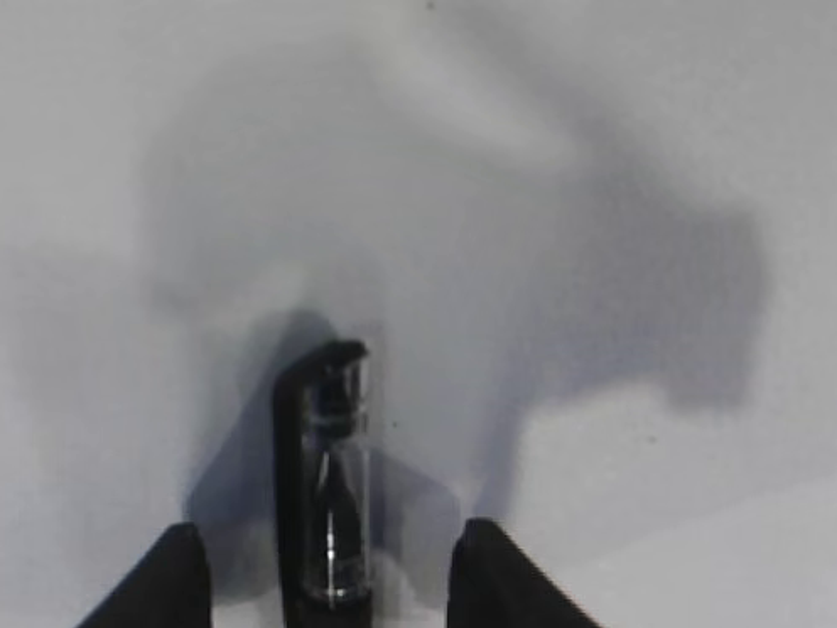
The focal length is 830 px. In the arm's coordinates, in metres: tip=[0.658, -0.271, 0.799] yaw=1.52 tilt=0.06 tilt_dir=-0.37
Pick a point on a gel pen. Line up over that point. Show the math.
Gel pen: at (333, 559)
Spot straight below the gripper: (324, 546)
Gap right in the image ≈ 0.001 m
Gap up in the image ≈ 0.003 m
Image right, in the arm's axes = (cos(yaw), sin(yaw)) = (cos(1.52), sin(1.52)) = (0.051, 0.999)
Image up, in the arm's axes = (-sin(yaw), cos(yaw)) = (-0.999, 0.051)
Move = gap right × image right + gap up × image up = 0.001 × (0.051, 0.999) + 0.003 × (-0.999, 0.051) = (-0.003, 0.001) m
Target = tip + move = (0.658, -0.271) + (-0.003, 0.001) = (0.655, -0.270) m
Distance to move = √((-0.003)² + 0.001²) = 0.003 m
Already lined up (within 0.02 m)? 0.003 < 0.02, so yes
